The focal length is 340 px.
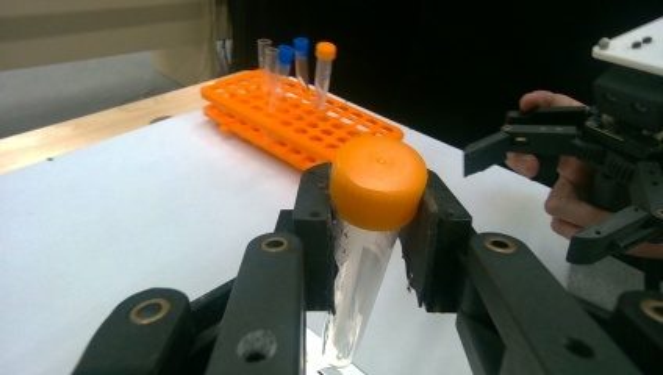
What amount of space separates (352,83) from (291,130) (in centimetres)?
91.6

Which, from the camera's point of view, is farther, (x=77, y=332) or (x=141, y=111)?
(x=141, y=111)

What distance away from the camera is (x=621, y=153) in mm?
217

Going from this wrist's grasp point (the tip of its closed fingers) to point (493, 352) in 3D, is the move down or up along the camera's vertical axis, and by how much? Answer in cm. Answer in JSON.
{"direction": "down", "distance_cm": 3.1}

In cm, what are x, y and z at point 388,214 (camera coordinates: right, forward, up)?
(1.4, 8.2, -0.7)

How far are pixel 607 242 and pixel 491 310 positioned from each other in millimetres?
163

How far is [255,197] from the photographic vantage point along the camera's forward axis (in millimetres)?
359

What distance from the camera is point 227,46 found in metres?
1.763

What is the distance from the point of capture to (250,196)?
14.13 inches

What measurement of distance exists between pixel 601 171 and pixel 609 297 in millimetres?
156

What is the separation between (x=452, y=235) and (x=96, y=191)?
1.176ft

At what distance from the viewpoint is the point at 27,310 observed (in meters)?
0.232

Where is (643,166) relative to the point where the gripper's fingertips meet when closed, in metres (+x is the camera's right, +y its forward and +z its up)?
(0.176, 0.089, 0.015)

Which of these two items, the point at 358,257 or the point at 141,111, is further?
the point at 141,111

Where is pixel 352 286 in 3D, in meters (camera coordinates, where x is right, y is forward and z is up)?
(0.006, 0.099, -0.029)

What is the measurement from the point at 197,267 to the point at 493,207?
0.332 m

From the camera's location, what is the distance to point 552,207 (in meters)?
0.266

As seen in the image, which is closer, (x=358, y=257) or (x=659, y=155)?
(x=358, y=257)

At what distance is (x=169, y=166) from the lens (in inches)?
14.73

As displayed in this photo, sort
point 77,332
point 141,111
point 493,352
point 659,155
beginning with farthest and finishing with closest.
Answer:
point 141,111
point 77,332
point 659,155
point 493,352

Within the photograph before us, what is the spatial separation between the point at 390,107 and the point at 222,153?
854 millimetres

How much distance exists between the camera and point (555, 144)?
0.245 m

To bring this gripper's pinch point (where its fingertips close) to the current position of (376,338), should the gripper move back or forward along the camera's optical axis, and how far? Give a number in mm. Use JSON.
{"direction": "forward", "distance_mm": 147}

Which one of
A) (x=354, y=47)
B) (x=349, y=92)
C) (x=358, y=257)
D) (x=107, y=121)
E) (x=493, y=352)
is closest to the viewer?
(x=493, y=352)

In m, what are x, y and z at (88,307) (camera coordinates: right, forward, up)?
(-0.174, 0.240, -0.085)

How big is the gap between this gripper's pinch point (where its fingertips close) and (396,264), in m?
0.225

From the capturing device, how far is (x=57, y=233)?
0.928ft
